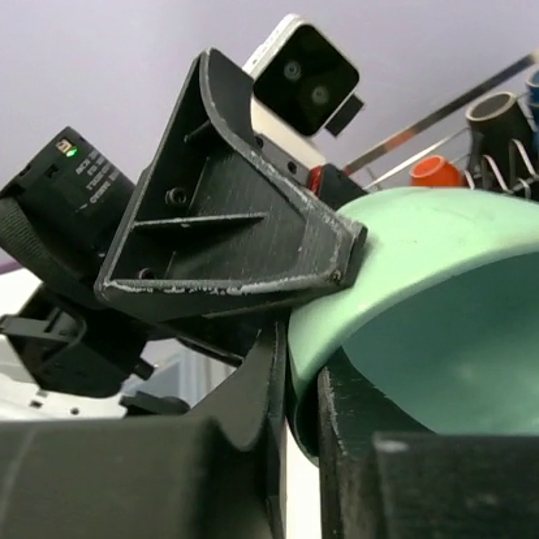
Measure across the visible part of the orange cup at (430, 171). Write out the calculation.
Physical span: about 4.9 cm
Opposite edges: (412, 171), (460, 171)
Span in the image = 460 - 412 = 48 px
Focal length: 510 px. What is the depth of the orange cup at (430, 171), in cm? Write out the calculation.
Distance from the camera = focal length * physical span / span in the image = 510 * 4.9 / 48 = 52.1 cm
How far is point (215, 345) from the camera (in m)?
0.170
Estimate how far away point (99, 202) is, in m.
0.233
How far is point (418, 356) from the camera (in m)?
0.166
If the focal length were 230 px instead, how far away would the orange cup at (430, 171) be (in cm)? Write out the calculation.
Distance from the camera = focal length * physical span / span in the image = 230 * 4.9 / 48 = 23.5 cm
